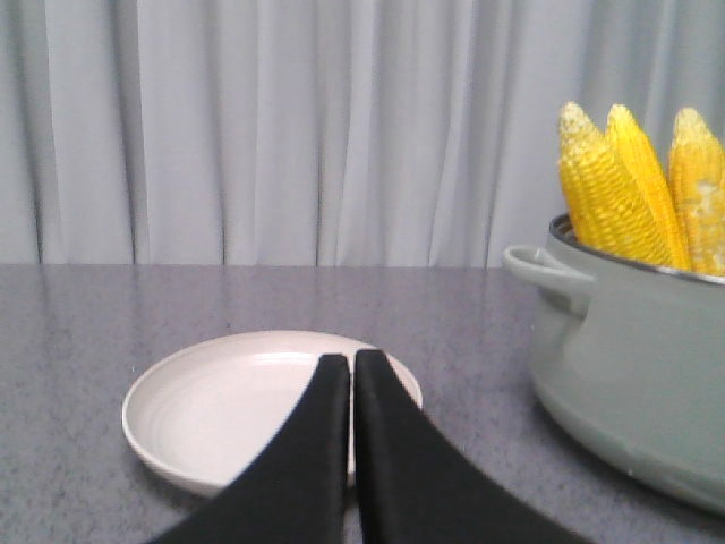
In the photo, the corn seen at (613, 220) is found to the right of the gripper.
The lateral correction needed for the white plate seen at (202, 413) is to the left.
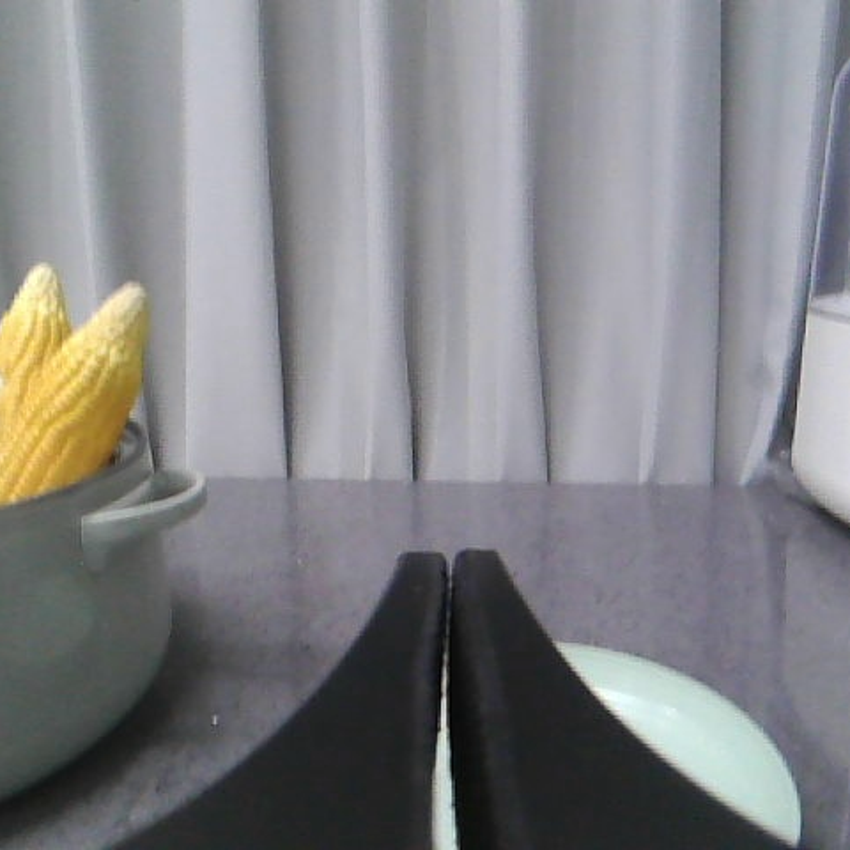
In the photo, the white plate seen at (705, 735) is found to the right of the gripper.
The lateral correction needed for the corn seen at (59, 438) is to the left.
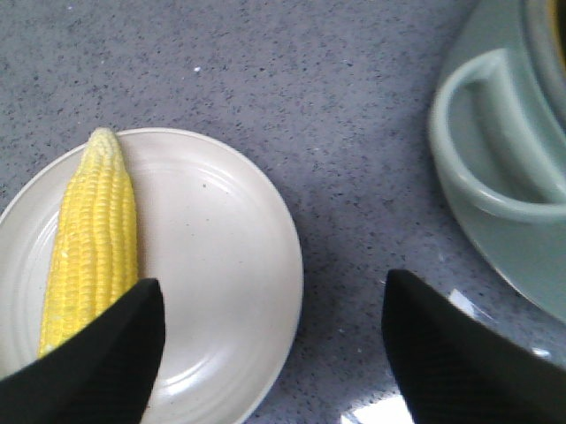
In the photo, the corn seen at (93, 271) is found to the left of the gripper.
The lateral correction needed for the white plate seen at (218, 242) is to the left.
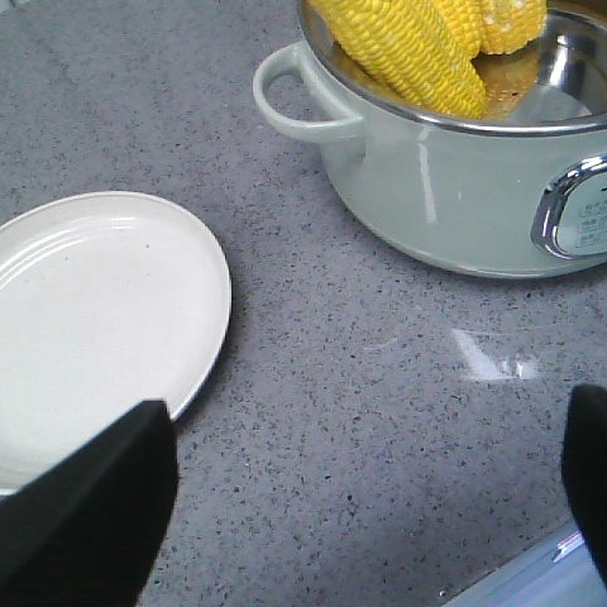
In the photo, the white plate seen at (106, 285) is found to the left of the gripper.
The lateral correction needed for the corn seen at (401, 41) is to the right.
